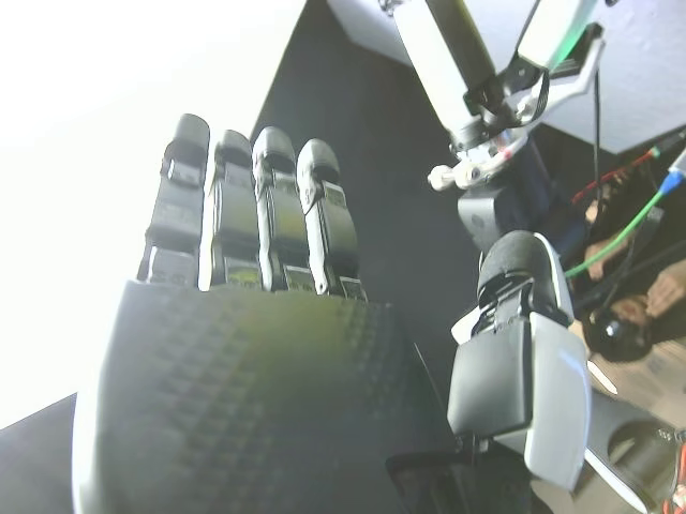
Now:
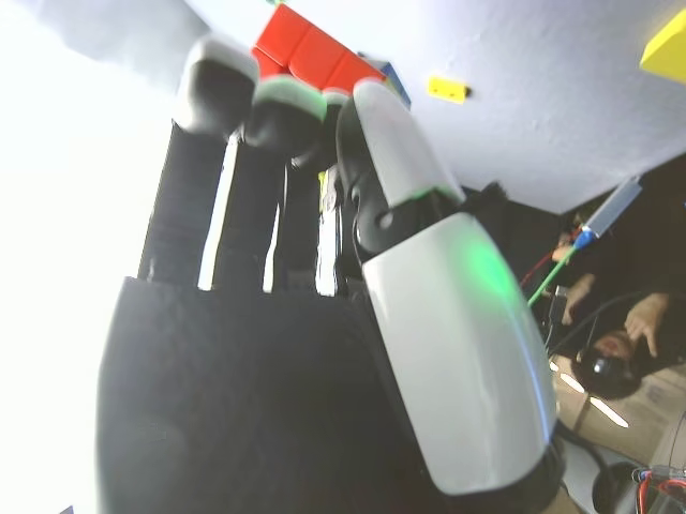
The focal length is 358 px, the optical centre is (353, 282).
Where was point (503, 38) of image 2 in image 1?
out of view
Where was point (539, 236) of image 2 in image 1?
[588, 175]
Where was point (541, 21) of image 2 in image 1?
out of view
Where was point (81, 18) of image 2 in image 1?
out of view
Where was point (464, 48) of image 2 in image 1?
out of view
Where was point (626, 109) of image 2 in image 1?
out of view
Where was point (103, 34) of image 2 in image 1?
out of view
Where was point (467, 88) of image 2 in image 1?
out of view
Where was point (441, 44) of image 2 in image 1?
out of view
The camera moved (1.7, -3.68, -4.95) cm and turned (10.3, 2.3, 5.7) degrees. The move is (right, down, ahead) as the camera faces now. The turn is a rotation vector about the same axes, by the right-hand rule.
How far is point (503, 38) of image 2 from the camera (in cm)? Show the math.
Match in image 1: out of view, so can't triangulate
Depth ≈ 34.7 cm
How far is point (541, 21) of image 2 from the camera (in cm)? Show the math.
Match in image 1: out of view, so can't triangulate
Depth ≈ 30.9 cm
